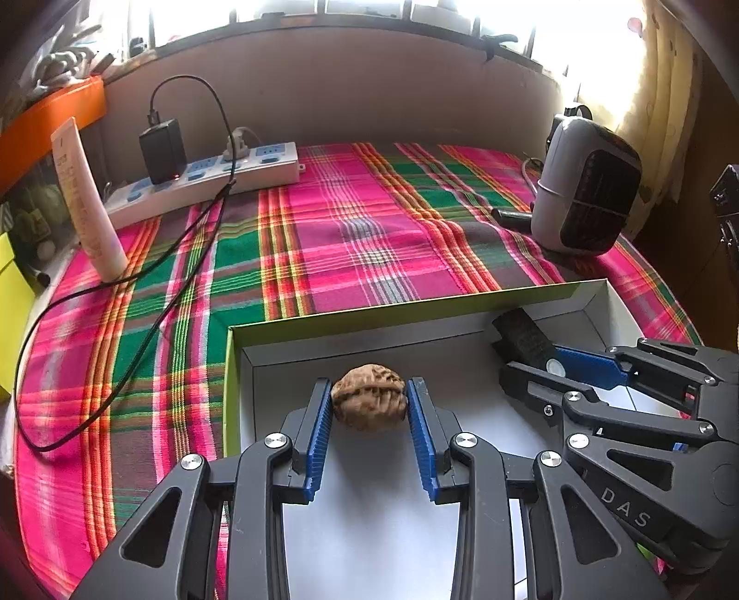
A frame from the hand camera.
<question>If the white power strip and the brown walnut were packed into a tray keeping their left-to-right order from the photo, which end would the brown walnut go in, right or left?</question>
<answer>Right</answer>
<question>A horizontal scan of the image sees the brown walnut before the white power strip. At which edge, left or right, does the scan finish?</question>
<answer>Left</answer>
<question>Would the white power strip need a longer hook than the brown walnut to pull it in to the camera?</question>
<answer>Yes</answer>
<question>Once the picture is rotated 180 degrees, which would have the larger top-origin y pixel value, the white power strip or the brown walnut?</question>
<answer>The white power strip</answer>
